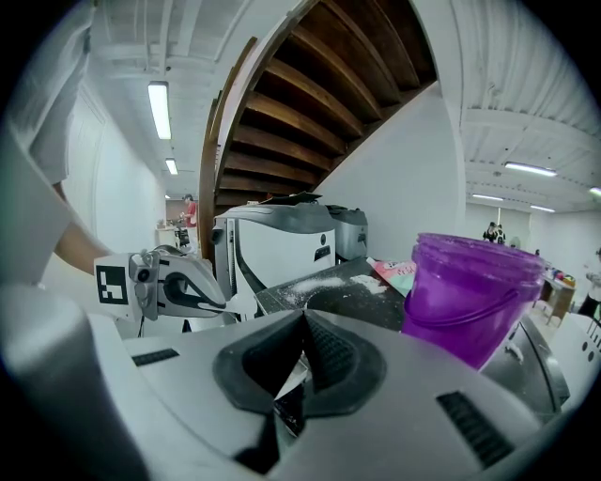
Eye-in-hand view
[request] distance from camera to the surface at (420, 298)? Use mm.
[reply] It's 131 mm away.
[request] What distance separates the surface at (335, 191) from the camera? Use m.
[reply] I'd estimate 1.702 m.
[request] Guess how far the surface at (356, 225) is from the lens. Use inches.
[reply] 44.6 in, roughly.
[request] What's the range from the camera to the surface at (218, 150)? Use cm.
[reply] The camera is 123.2 cm from the surface at (218, 150).
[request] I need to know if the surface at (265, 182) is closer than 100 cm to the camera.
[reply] No
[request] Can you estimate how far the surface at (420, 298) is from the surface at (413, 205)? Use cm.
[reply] Straight line: 138.5 cm.
